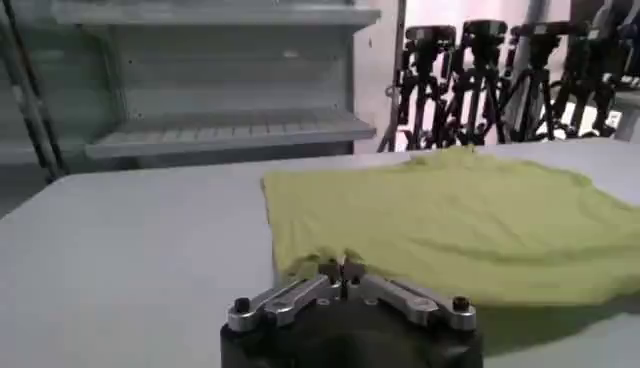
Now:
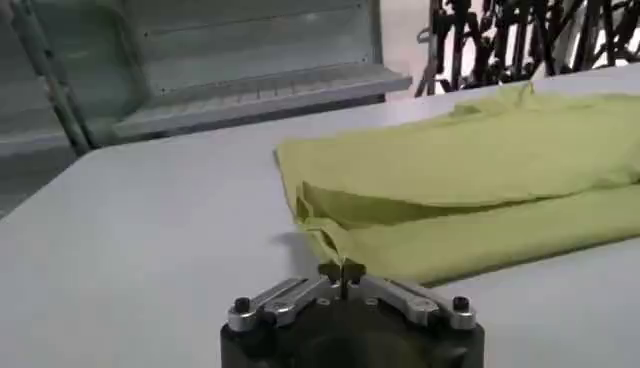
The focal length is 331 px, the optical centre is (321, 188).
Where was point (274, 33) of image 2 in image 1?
[254, 73]
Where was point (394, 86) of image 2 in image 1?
[361, 135]
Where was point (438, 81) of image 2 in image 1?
[402, 132]
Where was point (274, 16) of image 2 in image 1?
[256, 58]
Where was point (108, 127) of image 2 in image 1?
[81, 148]
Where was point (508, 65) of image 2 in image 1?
[464, 124]
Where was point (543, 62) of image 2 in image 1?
[494, 124]
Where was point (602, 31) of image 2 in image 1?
[542, 103]
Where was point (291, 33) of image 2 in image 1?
[270, 75]
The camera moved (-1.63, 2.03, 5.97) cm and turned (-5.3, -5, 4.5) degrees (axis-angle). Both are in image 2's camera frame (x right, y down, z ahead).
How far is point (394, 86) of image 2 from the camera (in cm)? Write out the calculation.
Same point in image 1: (361, 135)
Lens distortion: small
Without the rotation = (361, 135) rotated by (5.3, 5, -4.5) degrees = (386, 98)
Parallax in y = 98 - 86 = 12 px
Pixels from centre = 98 - 188 = -90 px
Depth = (focal length × move down - pixels from centre × move ahead) / parallax = (331 × 2.03 - (-90) × 5.97) / 12 = (671.93 - (-537.3)) / 12 = 1209.23 / 12 = 100.8 cm
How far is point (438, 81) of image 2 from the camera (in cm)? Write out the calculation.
Same point in image 1: (402, 132)
Lens distortion: small
Without the rotation = (402, 132) rotated by (5.3, 5, -4.5) degrees = (429, 90)
Parallax in x = 429 - 438 = -9 px, too small to triangulate
Estimated depth ≈ 132.5 cm
